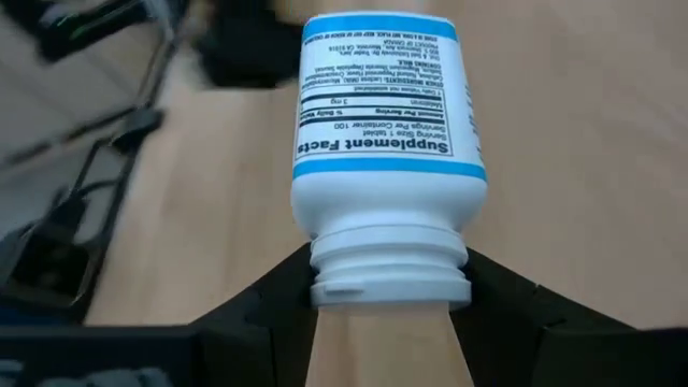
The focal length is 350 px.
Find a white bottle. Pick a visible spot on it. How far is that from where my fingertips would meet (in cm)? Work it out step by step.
Where the fingertips would meet: at (379, 254), depth: about 10.9 cm
White bottle: at (390, 184), depth: about 7.9 cm
Ahead = object depth - fingertip depth = 7.9 - 10.9 = -3.0 cm
Right of the fingertips: about 0.0 cm
Down from the fingertips: about -2.1 cm
Straight-line distance = sqrt(ahead^2 + right^2 + down^2) = sqrt((-3.0)^2 + 0.0^2 + (-2.1)^2) = 3.7 cm
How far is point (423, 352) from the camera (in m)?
0.147
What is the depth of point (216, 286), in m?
0.203
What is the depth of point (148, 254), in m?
0.237
